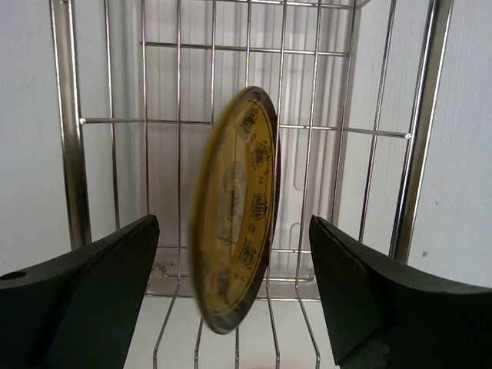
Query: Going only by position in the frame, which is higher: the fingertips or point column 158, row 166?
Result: point column 158, row 166
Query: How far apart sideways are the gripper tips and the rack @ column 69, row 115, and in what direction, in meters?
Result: left: 0.078 meters
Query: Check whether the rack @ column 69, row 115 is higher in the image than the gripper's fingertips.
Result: yes
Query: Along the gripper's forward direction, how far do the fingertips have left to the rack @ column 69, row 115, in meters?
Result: approx. 0.034 meters
